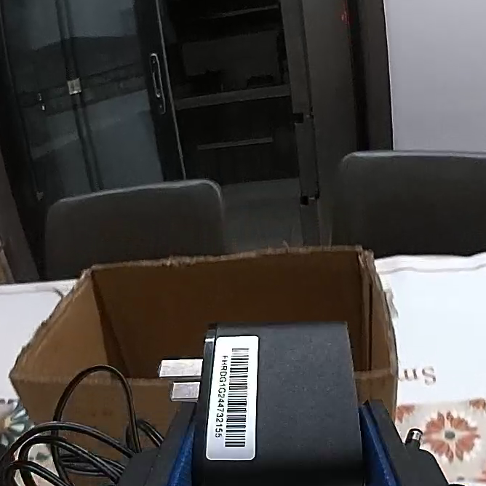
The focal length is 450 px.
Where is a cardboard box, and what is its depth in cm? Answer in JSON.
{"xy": [129, 316], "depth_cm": 37.4}
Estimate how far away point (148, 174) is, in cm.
157.0
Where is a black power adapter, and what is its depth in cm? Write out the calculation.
Pixel: (279, 428)
Edge pixels: (196, 420), (358, 416)
Span in the image = sqrt((358 - 196)**2 + (420 - 416)**2) = 162 px
Real span ~ 3.9 cm
Depth = focal length * real span / span in the image = 450 * 3.9 / 162 = 10.8 cm
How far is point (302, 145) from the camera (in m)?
1.615
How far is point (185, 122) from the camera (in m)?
3.173
